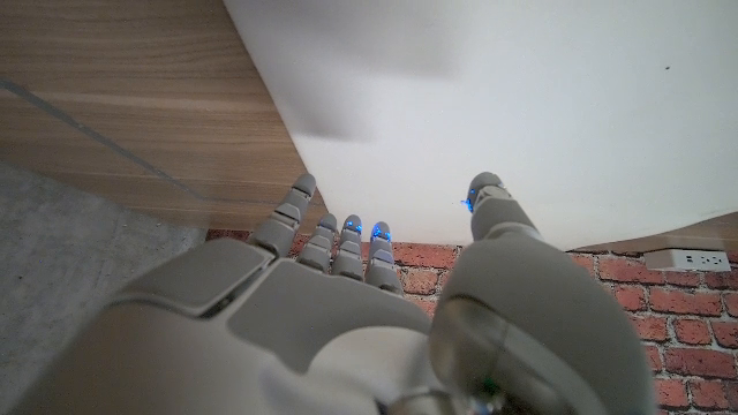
the spot at <466, 89> depth value = 0.20 m
the spot at <290, 140> distance from the spot at <491, 142> = 0.22 m
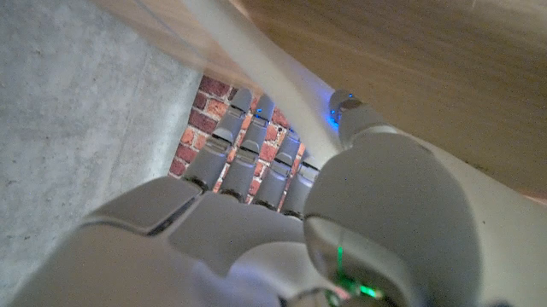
the spot at <446, 14> depth value = 0.11 m
the spot at <500, 65> distance from the spot at <291, 37> = 0.17 m
